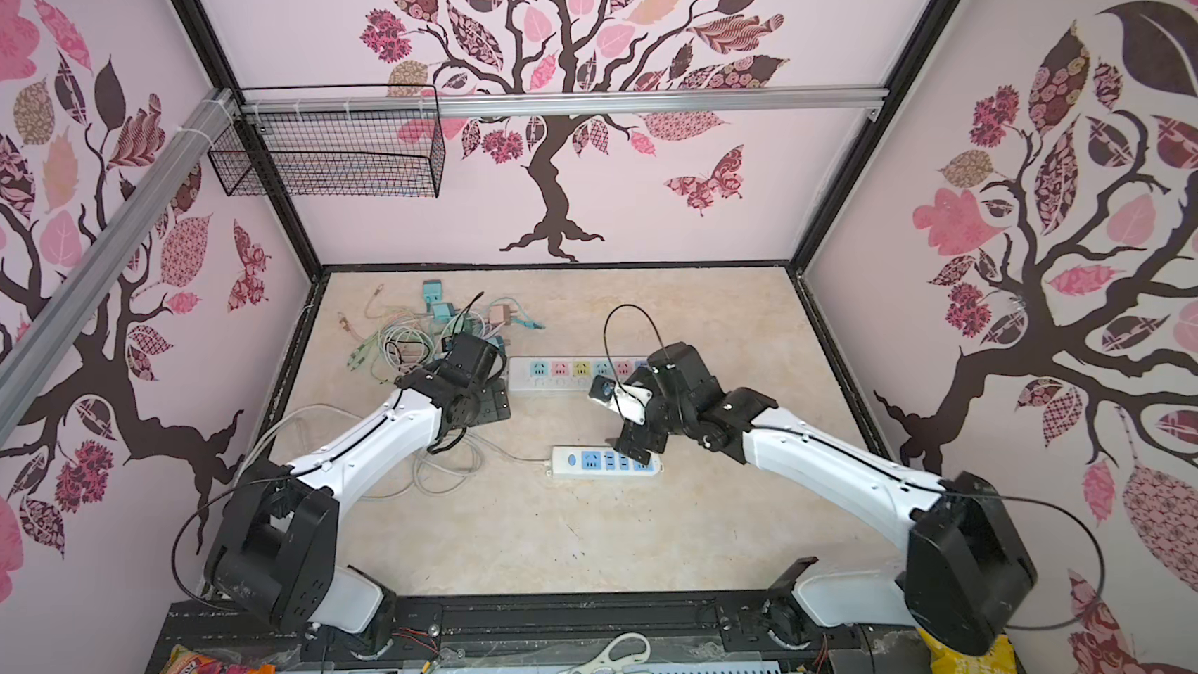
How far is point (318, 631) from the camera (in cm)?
74.7
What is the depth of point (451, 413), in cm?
62.6
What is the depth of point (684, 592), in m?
0.785
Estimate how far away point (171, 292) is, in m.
0.793
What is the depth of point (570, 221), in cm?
120.2
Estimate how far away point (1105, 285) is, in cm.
60.8
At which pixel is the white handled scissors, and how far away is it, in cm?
(618, 669), 71.9 cm
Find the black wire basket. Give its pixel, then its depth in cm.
(378, 141), 96.8 cm
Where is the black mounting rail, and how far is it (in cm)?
(677, 628), 76.6 cm
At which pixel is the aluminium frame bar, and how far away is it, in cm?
(105, 260), 63.4 cm
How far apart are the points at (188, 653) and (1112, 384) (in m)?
1.248
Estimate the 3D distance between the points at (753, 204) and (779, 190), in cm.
6.1
